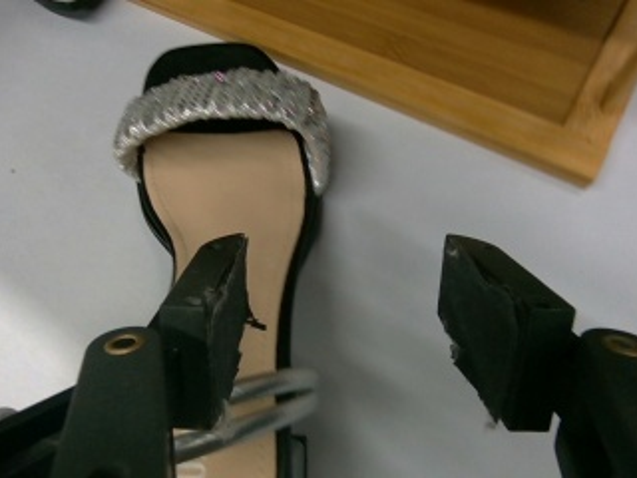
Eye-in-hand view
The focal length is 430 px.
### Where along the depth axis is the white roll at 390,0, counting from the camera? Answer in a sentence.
I'd need a view that shows the white roll, and this one doesn't.

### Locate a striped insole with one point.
I can't find the striped insole in this picture.

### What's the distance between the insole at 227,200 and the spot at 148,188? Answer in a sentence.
I get 0.041m.

